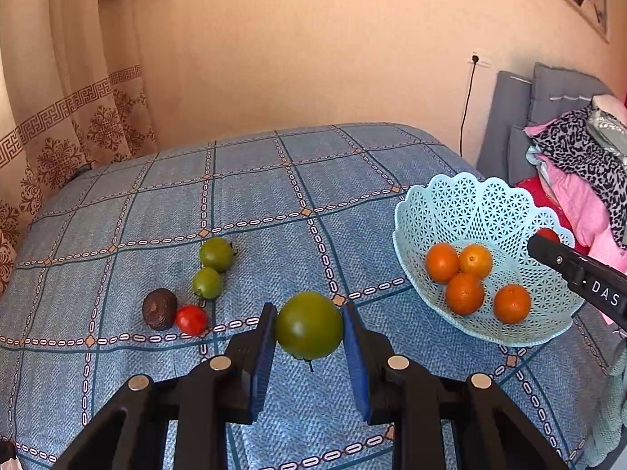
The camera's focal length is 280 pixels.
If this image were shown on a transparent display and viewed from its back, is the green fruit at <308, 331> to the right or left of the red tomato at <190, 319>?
Left
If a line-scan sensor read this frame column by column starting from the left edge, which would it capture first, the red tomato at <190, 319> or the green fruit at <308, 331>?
The red tomato
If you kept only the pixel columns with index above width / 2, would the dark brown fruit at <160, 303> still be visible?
No
